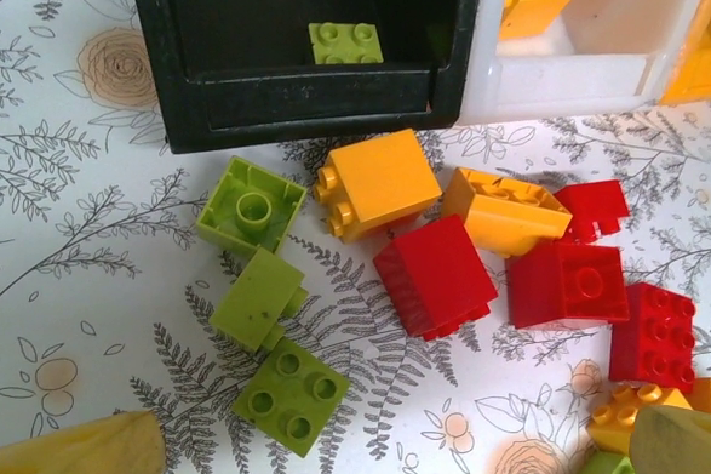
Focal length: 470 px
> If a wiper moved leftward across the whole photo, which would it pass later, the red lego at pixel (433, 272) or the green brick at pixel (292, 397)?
The green brick
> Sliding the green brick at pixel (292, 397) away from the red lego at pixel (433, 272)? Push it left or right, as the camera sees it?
Left
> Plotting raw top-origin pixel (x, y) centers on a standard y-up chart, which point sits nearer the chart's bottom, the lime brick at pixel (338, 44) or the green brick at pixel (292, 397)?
The lime brick
